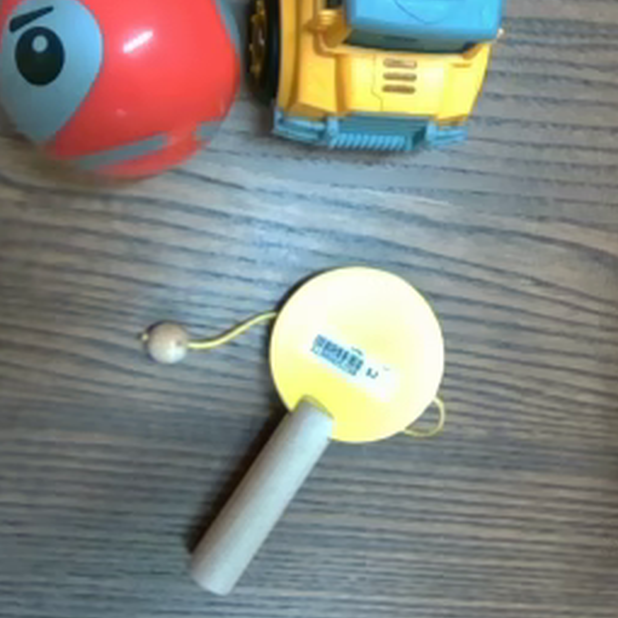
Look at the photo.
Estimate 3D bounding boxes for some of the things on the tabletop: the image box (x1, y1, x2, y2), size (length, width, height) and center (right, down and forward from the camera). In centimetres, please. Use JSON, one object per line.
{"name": "yellow rattle drum", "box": [191, 267, 444, 594], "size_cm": [9.8, 4.8, 1.9], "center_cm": [0.4, 3.6, 23.3]}

